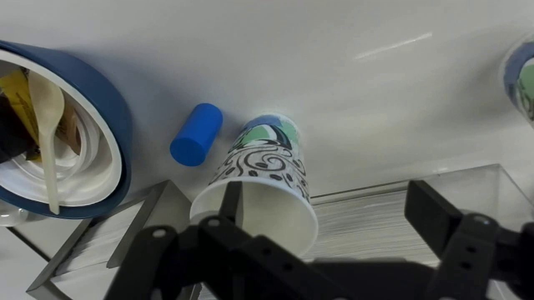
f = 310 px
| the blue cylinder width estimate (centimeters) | 2.8 |
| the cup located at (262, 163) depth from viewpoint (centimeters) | 20.2 |
